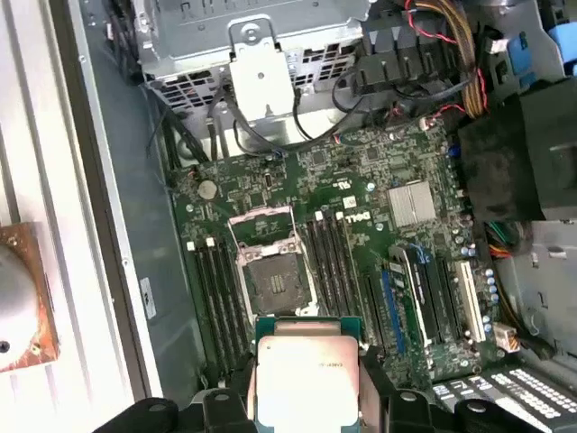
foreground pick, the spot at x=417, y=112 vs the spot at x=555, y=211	The spot at x=555, y=211
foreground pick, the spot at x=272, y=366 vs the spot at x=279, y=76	The spot at x=272, y=366
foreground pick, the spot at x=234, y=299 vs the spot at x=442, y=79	The spot at x=442, y=79
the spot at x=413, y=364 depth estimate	0.386 m
